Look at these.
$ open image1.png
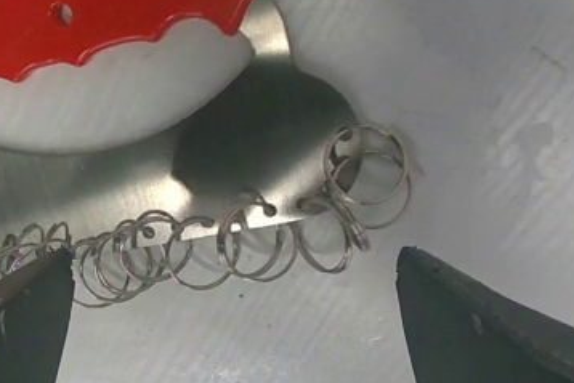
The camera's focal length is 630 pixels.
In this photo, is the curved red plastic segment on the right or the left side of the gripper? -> Left
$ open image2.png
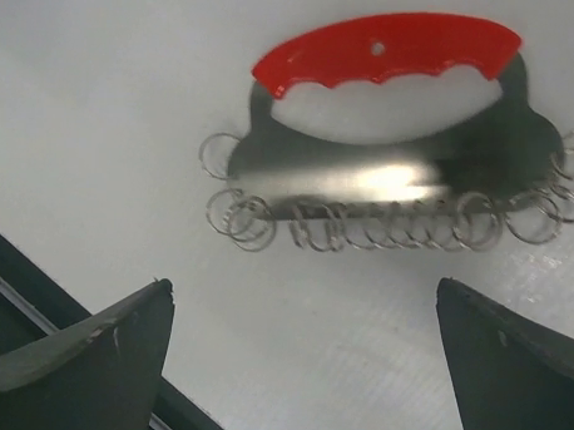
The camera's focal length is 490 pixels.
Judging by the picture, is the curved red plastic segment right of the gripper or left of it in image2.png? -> Right
